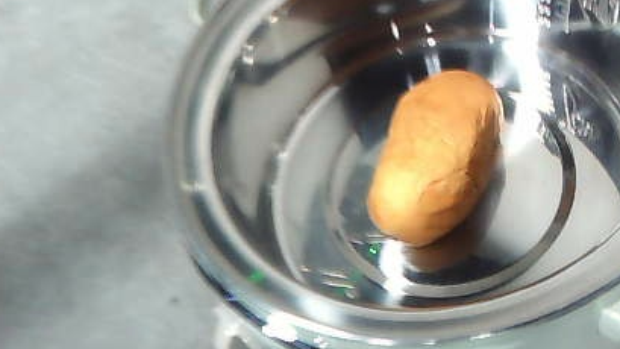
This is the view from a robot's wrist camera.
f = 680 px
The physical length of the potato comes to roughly 8.6 centimeters.
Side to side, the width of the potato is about 5.3 centimeters.
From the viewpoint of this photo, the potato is 31.1 centimeters away.
